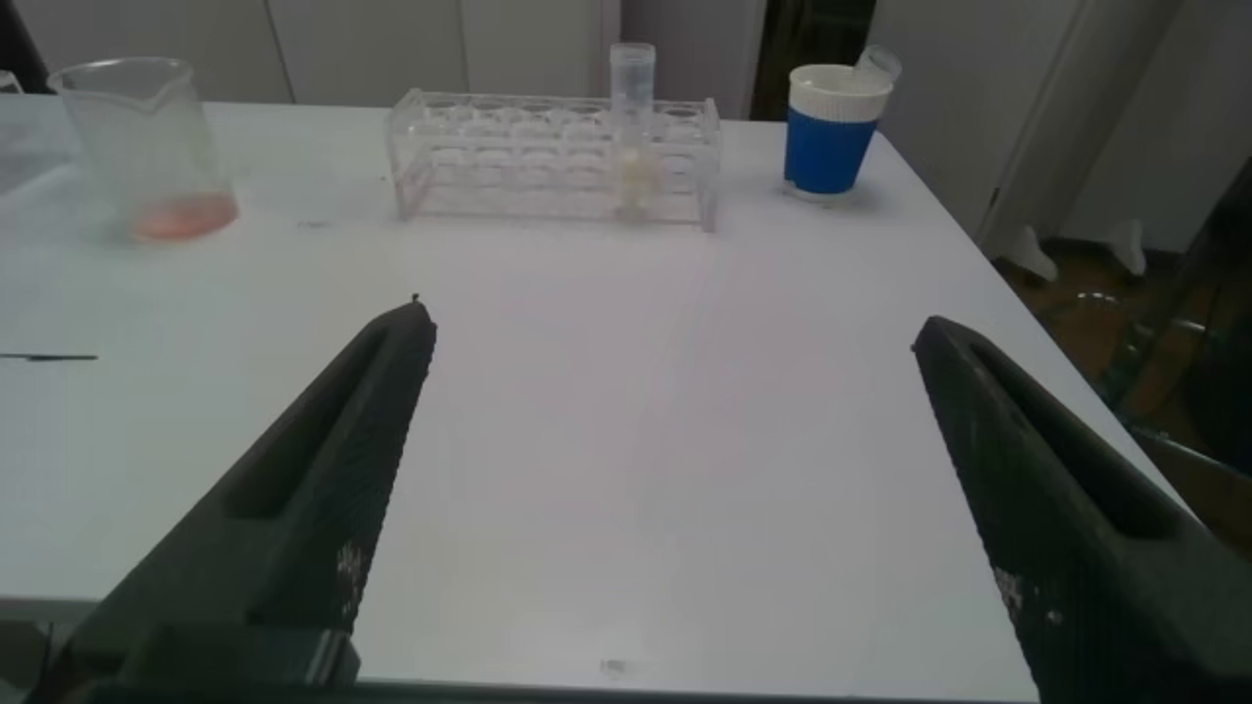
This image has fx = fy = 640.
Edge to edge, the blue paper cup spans 0.065 metres.
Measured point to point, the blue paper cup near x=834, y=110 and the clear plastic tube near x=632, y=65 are 0.156 metres apart.
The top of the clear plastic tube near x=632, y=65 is 0.114 metres above the work surface.
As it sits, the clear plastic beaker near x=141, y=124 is 0.100 metres tall.
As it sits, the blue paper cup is 0.089 metres tall.
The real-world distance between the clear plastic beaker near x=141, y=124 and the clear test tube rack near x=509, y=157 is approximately 0.233 metres.
